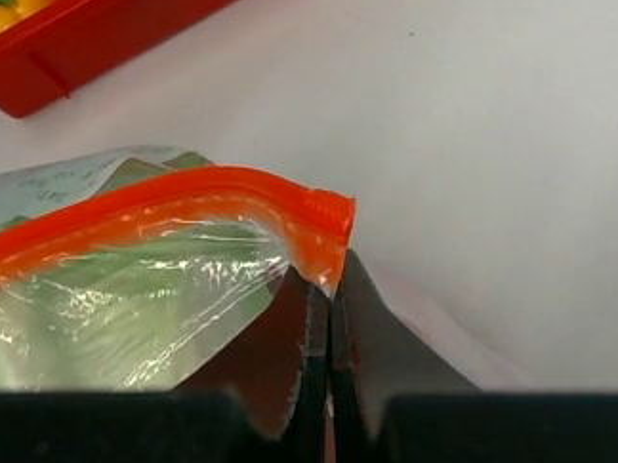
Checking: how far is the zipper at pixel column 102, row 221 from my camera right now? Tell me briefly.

Around 178mm.

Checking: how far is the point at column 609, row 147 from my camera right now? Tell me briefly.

Around 388mm.

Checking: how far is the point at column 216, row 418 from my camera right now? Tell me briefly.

Around 38mm.

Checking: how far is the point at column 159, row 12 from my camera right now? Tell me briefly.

Around 461mm.

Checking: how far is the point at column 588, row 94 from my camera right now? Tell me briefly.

Around 401mm.

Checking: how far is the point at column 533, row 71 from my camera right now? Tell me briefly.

Around 415mm.

